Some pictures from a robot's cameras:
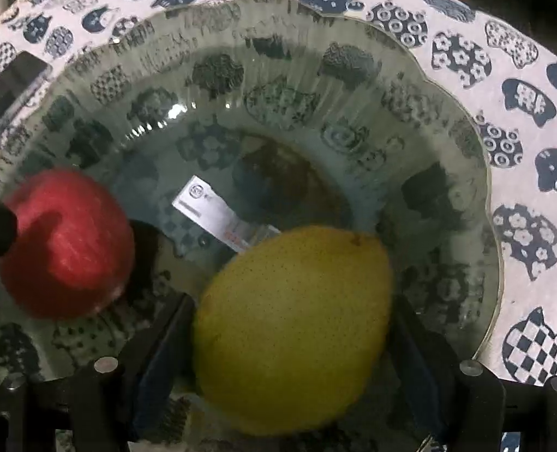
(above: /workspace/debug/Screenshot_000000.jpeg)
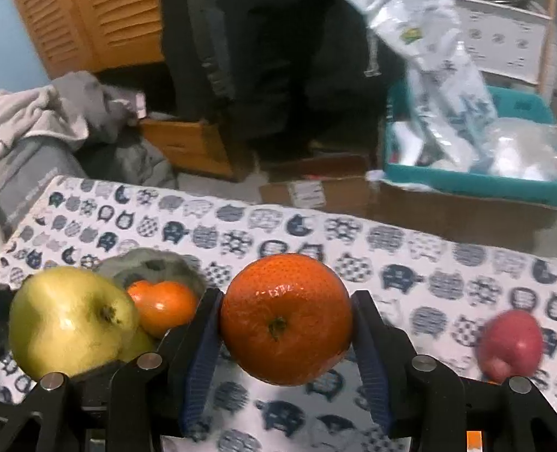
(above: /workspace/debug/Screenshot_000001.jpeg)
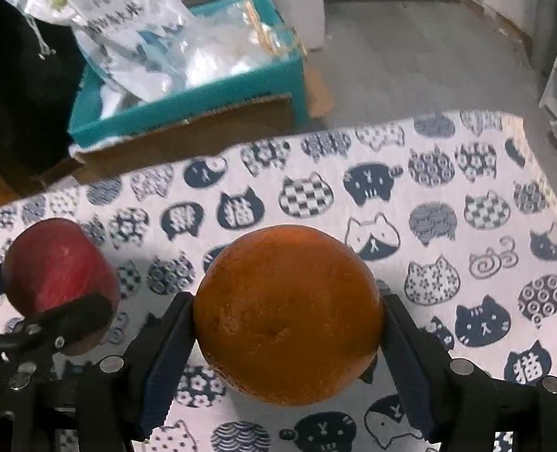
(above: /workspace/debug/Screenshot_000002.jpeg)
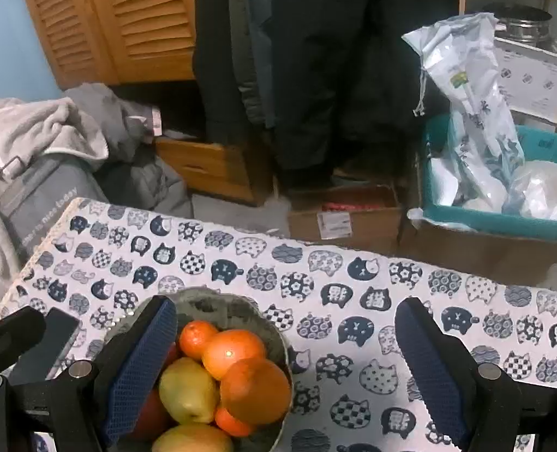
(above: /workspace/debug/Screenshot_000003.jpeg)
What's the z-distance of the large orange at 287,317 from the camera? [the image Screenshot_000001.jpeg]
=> Approx. 9.6 centimeters.
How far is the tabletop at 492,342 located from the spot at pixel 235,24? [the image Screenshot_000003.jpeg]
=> Approx. 62.5 centimeters.
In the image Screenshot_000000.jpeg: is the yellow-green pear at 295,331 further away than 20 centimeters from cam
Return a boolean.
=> False
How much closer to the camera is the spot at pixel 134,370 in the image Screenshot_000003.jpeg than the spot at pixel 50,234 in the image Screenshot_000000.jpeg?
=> 2.4 centimeters.
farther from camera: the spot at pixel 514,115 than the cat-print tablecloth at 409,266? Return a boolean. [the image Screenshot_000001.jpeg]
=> True
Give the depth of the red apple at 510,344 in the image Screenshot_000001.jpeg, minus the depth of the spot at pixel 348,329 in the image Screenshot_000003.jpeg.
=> -12.2 centimeters.
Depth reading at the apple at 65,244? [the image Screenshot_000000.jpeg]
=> Approx. 11.1 centimeters.
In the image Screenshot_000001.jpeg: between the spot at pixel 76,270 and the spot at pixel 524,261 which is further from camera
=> The spot at pixel 524,261.
